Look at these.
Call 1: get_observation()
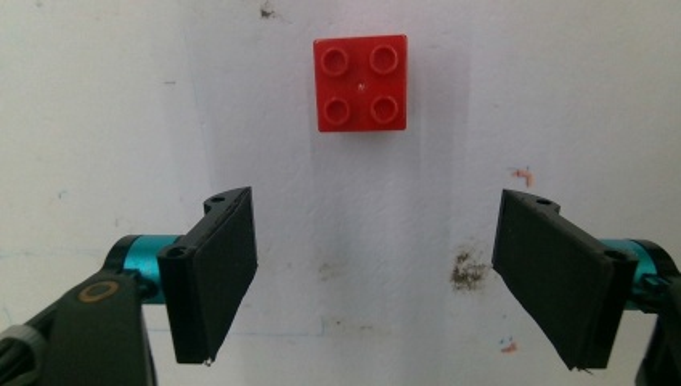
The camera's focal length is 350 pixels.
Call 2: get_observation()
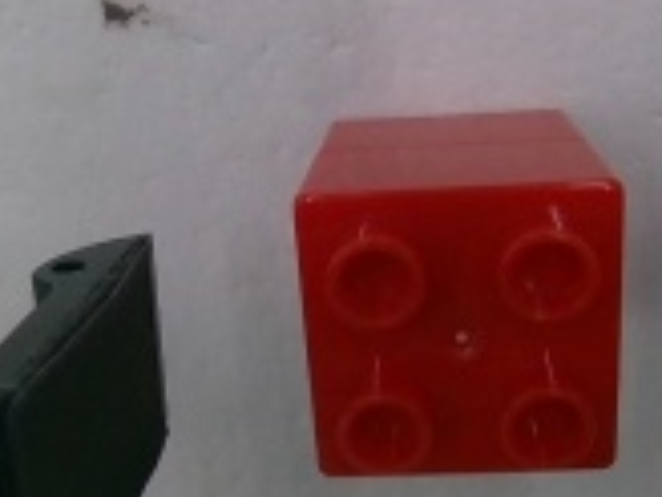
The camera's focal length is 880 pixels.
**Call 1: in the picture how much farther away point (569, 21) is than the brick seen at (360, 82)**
1.0in

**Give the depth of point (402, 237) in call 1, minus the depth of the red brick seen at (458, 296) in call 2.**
3.7in

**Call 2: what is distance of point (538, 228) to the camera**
3.0in

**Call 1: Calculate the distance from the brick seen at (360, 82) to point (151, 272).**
3.2in

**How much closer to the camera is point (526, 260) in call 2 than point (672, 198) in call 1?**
3.1in

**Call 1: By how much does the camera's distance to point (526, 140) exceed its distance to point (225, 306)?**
2.9in

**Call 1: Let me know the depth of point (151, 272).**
3.0in

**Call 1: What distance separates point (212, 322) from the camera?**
2.9in

